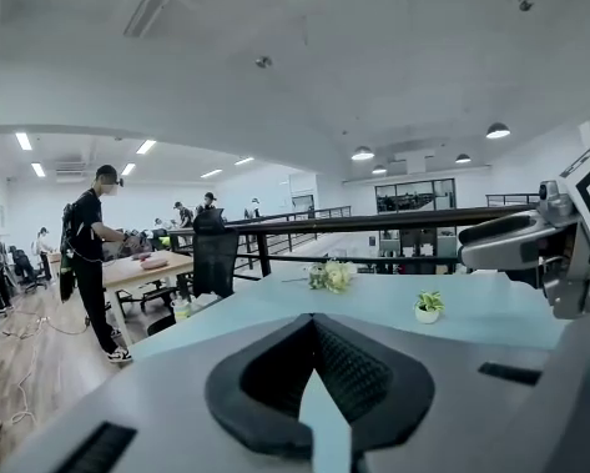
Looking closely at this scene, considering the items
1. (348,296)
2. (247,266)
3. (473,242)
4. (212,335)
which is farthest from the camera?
(247,266)

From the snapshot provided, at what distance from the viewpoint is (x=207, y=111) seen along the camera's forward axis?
2.229 meters

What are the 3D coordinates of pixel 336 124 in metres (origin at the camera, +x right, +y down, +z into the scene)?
(1.044, -2.905, 4.283)

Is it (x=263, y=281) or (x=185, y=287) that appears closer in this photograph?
(x=263, y=281)

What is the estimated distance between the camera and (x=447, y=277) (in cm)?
62.7

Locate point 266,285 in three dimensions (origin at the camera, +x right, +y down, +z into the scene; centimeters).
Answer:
(-13.3, 22.6, 86.4)

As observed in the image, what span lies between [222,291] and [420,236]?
6798mm

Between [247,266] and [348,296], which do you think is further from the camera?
[247,266]

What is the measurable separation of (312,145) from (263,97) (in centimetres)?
187.7

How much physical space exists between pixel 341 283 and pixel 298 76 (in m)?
3.541

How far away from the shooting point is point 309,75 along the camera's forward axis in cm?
260.0

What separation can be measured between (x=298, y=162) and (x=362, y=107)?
1972 mm

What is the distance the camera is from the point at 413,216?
76.5 cm

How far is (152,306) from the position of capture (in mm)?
2344

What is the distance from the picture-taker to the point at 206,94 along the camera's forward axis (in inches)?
84.04

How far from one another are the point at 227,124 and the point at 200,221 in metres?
2.062

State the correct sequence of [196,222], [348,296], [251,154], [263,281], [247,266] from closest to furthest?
1. [348,296]
2. [263,281]
3. [196,222]
4. [251,154]
5. [247,266]

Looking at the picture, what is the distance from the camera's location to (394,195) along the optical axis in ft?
19.159

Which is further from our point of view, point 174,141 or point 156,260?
point 174,141

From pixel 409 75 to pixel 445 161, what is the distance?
158.62 inches

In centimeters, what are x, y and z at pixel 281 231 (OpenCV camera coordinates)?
(-8.6, -3.0, 117.5)

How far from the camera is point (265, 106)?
300.4cm

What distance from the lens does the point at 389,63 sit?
2131 mm
